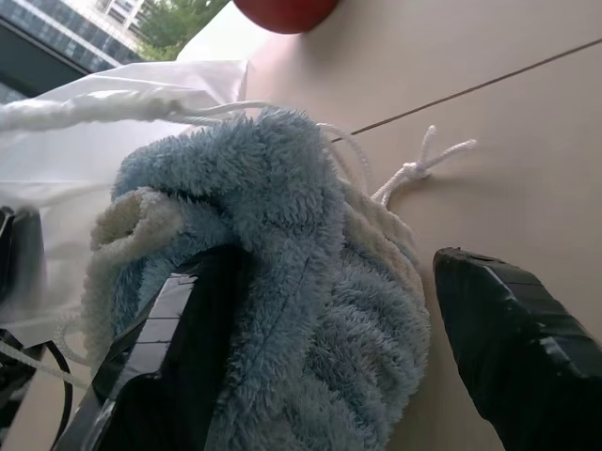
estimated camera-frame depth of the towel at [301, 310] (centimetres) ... 8
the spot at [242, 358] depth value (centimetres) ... 8
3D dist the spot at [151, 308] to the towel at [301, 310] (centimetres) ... 3
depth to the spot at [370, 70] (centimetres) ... 27
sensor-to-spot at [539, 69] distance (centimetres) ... 17
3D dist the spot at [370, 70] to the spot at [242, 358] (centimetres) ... 24
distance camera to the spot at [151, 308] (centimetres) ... 6
